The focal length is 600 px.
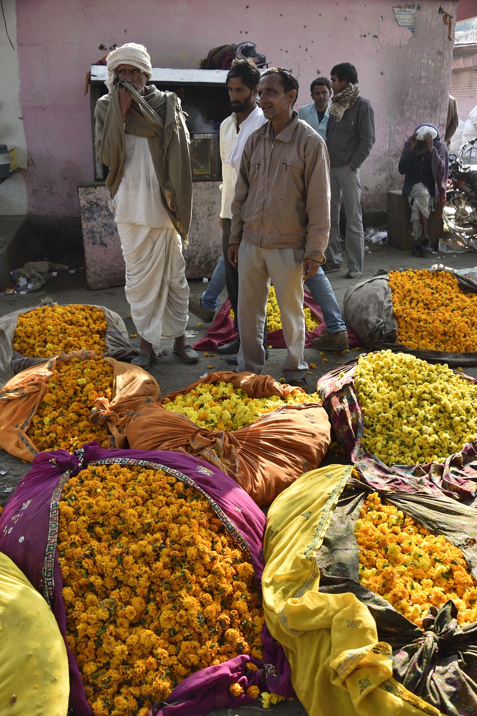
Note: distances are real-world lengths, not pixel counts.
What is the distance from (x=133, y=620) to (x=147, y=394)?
6.34 ft

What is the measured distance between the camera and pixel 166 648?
7.66ft

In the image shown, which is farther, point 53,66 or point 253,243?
point 53,66

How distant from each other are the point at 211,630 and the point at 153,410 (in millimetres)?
1626

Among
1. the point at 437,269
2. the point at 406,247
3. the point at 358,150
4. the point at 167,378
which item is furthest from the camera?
the point at 406,247

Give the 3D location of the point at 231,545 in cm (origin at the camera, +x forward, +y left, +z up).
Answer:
(272, 3, -85)

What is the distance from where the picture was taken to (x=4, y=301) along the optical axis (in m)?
7.05

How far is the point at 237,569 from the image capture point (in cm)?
262

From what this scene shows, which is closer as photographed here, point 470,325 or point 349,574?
point 349,574

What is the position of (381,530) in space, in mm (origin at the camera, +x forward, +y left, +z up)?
(2744, -654, -787)

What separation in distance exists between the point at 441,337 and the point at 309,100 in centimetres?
581

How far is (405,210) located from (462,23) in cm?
2684

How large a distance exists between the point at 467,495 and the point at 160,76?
20.4 ft

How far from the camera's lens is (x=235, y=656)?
7.83 ft

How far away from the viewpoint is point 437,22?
32.8 ft

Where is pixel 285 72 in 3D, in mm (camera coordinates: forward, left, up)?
(3953, -308, 1883)

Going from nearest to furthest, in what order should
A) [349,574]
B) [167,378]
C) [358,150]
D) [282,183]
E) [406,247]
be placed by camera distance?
[349,574]
[282,183]
[167,378]
[358,150]
[406,247]

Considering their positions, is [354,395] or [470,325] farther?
[470,325]

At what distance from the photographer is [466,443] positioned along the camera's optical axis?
360 centimetres

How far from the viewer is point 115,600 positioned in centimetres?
243

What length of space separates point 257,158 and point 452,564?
9.73 ft

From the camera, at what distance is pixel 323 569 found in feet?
8.14

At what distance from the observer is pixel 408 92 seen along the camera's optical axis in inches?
399
